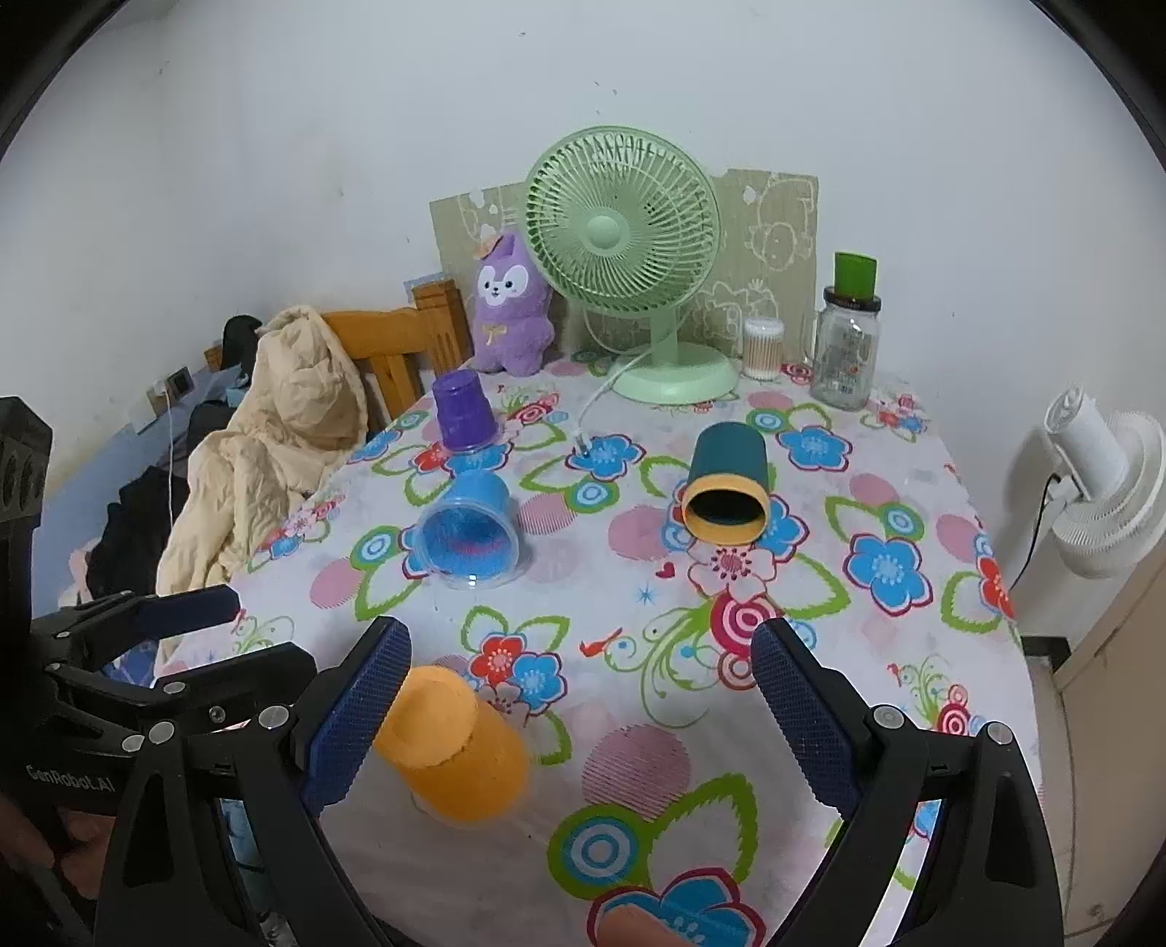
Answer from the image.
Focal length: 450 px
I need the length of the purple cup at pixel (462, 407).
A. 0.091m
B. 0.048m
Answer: A
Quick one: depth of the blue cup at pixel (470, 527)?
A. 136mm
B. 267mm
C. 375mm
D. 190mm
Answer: C
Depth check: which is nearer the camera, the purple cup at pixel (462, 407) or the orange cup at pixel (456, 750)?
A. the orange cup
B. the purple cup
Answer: A
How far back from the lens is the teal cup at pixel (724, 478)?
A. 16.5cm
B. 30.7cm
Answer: B
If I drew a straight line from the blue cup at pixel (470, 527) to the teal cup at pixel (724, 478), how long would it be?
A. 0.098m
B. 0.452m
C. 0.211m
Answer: C
